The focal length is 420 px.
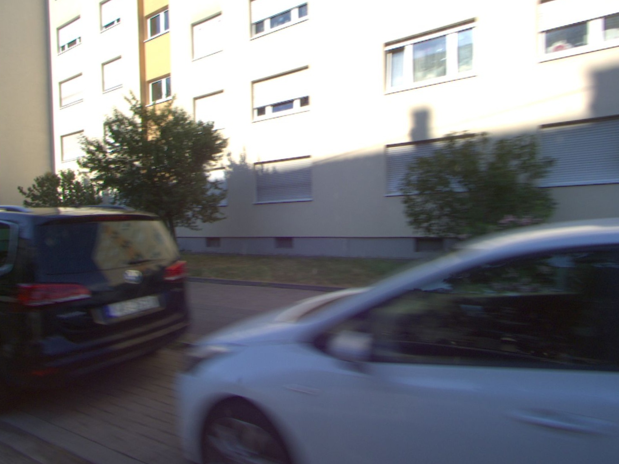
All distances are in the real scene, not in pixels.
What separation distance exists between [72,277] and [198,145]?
29.1ft

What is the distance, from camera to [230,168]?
15.3m

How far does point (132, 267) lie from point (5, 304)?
3.23ft

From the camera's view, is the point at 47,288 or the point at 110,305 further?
the point at 110,305

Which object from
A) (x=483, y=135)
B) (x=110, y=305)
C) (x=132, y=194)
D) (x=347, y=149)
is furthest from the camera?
(x=347, y=149)

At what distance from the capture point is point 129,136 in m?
11.1

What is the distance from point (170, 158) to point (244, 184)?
393 centimetres

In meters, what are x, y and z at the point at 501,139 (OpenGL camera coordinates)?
(4.64, 2.16, -10.15)

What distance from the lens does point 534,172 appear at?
9.63m

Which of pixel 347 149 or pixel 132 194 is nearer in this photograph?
pixel 132 194

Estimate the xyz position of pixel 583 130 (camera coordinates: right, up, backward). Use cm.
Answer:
(607, 216, -935)

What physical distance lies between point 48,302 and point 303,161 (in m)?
10.9

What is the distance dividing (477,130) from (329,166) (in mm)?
4355

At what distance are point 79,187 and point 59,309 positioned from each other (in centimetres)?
1715

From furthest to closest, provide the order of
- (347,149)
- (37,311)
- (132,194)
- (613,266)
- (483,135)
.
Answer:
(347,149) > (132,194) > (483,135) > (37,311) > (613,266)

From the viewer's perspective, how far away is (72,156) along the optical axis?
2195 cm

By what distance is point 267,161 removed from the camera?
47.4ft

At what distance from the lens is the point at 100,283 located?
11.6 ft

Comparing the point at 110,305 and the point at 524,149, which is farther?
the point at 524,149

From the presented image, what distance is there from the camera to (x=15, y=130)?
21.4 m

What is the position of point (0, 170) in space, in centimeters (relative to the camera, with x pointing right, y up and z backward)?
(-1567, 302, -2080)

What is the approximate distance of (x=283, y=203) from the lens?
13967 millimetres

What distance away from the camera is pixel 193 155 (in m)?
11.4
